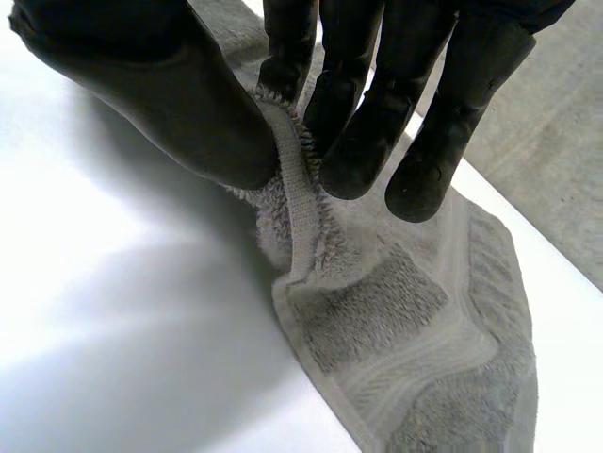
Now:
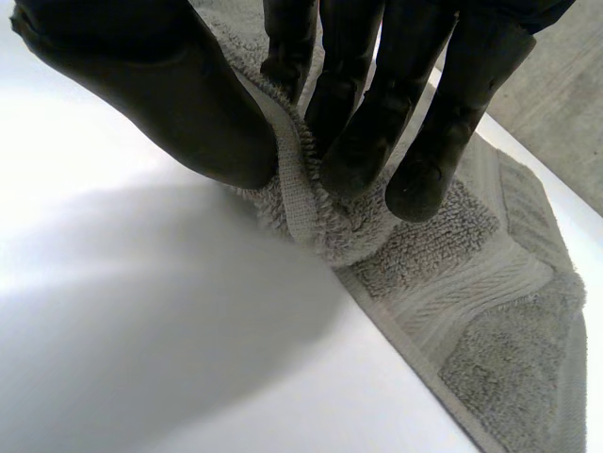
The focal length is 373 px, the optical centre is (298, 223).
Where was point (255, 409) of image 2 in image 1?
out of view
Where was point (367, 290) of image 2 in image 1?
[319, 365]
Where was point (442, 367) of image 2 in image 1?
[387, 442]
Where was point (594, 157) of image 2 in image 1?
[561, 203]
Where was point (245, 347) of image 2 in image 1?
[196, 431]
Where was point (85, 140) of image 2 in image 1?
[57, 223]
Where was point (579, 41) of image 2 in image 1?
[545, 95]
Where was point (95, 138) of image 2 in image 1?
[67, 221]
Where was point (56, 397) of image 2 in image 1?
out of view
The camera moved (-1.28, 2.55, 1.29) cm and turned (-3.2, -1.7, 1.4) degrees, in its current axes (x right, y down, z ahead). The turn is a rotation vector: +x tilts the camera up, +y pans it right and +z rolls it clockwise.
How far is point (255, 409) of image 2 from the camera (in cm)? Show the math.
In image 1: out of view, so can't triangulate
Estimated depth ≈ 11.1 cm
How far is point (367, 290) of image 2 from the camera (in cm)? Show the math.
In image 1: (319, 365)
Lens distortion: small
With the camera's turn undone = (319, 365) rotated by (3.2, 1.7, -1.4) degrees = (333, 341)
Shift in y = 341 − 290 = 51 px
Pixels from centre = 341 − 223 = 118 px
Depth = (focal length × move down − pixels from centre × move ahead) / shift = (373 × 2.55 − 118 × 1.29) / 51 = (951.15 − 152.22) / 51 = 798.93 / 51 = 15.7 cm
